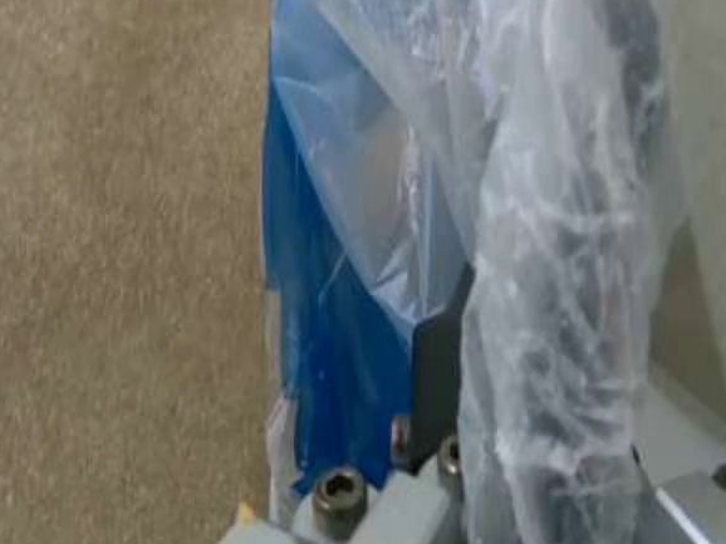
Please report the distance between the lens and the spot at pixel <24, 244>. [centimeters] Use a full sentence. The range from the camera to the spot at pixel <24, 244> is 41 centimeters.
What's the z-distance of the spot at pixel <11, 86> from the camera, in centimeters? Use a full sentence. Relative to the camera, the spot at pixel <11, 86> sits at a depth of 43 centimeters.
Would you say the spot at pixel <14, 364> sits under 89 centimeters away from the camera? Yep.
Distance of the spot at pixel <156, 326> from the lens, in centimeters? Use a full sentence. In this image, the depth of the spot at pixel <156, 326> is roughly 41 centimeters.
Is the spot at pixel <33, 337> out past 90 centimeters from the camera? Nope.
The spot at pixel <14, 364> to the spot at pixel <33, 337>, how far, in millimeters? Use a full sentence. Taking depth into account, the spot at pixel <14, 364> and the spot at pixel <33, 337> are 16 millimeters apart.
